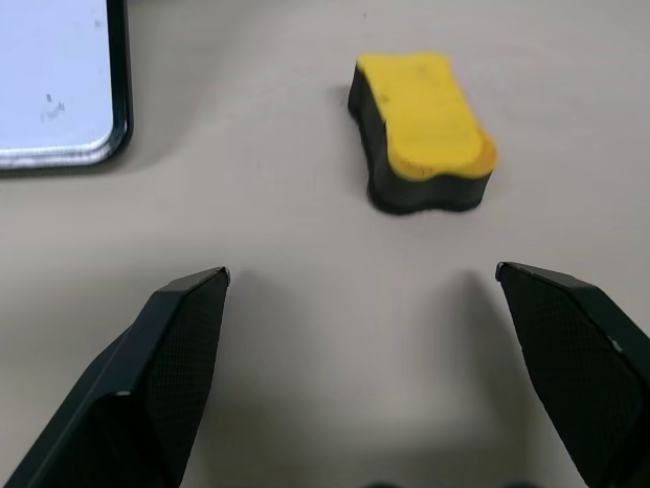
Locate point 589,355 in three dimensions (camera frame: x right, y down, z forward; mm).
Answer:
(44, 19, 69)

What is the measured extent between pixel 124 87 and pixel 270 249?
6.8 centimetres

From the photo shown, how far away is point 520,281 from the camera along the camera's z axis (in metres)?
0.09

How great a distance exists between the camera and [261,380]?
3.72 inches

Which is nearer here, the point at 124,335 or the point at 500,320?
the point at 124,335

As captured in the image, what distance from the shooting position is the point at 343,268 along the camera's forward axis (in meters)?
0.11

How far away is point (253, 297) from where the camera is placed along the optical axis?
0.10 m

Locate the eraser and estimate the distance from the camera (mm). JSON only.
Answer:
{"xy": [421, 130], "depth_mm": 115}

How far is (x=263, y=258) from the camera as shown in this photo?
0.11m

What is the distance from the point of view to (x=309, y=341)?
10.0cm

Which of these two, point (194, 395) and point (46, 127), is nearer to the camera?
point (194, 395)

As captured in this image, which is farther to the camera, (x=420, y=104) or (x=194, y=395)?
(x=420, y=104)

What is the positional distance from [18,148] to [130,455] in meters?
0.10

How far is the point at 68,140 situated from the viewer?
0.389 feet

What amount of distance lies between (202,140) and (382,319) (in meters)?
0.08

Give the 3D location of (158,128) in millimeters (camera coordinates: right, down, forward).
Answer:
(-55, -38, 135)

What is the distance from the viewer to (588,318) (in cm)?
6.9

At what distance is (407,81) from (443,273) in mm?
61
